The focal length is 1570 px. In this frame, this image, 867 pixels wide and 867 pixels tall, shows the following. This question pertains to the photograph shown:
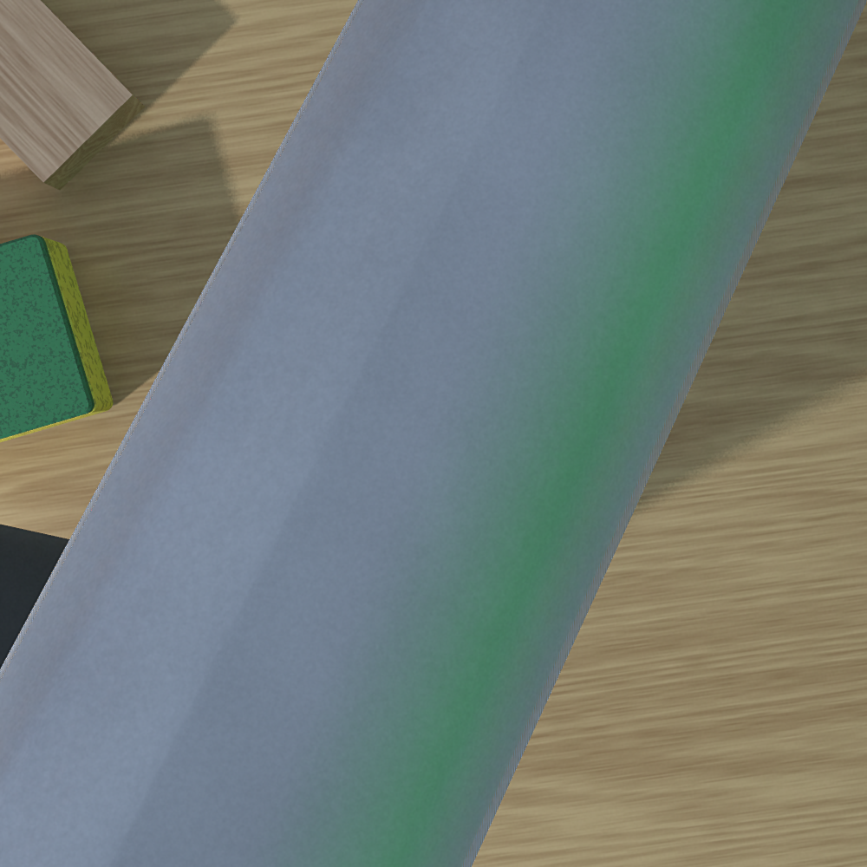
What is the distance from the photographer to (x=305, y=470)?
0.20 m

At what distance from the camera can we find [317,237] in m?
0.21

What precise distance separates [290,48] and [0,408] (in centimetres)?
16.7

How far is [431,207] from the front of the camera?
0.21 meters

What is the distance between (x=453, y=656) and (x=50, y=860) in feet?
0.18

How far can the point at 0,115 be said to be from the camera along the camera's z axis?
550 mm

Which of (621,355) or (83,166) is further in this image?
(83,166)

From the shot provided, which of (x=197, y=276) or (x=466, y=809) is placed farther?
(x=197, y=276)

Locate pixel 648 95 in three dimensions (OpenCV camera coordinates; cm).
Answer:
(2.9, -4.6, 21.2)

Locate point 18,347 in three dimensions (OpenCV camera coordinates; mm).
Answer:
(-142, -30, 539)

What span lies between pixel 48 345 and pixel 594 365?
0.36m

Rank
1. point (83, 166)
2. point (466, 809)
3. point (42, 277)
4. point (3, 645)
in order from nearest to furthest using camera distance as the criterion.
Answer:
point (466, 809), point (3, 645), point (42, 277), point (83, 166)

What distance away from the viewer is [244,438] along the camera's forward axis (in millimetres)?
203

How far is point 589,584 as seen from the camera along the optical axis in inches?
8.61

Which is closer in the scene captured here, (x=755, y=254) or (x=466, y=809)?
(x=466, y=809)

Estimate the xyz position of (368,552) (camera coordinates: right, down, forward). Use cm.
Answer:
(-0.8, 1.5, 19.7)

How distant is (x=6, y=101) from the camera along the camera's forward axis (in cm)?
55.0

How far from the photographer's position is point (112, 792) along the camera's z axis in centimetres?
19.1

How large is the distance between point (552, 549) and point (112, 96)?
387 mm

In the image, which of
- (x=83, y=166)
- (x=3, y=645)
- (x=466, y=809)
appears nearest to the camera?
(x=466, y=809)

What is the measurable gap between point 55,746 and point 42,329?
36.2 centimetres

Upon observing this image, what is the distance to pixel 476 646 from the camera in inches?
7.97

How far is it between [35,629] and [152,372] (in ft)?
1.23
